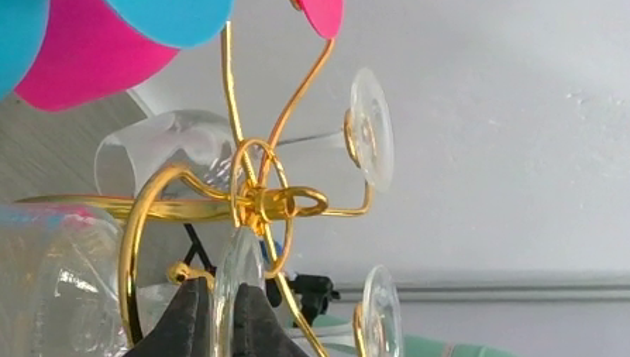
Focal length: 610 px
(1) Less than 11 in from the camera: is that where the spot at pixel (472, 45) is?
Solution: No
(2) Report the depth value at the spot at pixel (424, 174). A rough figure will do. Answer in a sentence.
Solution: The camera sees the spot at pixel (424, 174) at a depth of 32 in.
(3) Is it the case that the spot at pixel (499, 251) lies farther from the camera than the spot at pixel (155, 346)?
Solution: Yes
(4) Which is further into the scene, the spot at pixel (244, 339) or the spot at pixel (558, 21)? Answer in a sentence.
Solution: Comparing the spot at pixel (558, 21) and the spot at pixel (244, 339), the more distant object is the spot at pixel (558, 21).
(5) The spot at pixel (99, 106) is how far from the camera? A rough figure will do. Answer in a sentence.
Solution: The z-distance from the camera to the spot at pixel (99, 106) is 25 in.
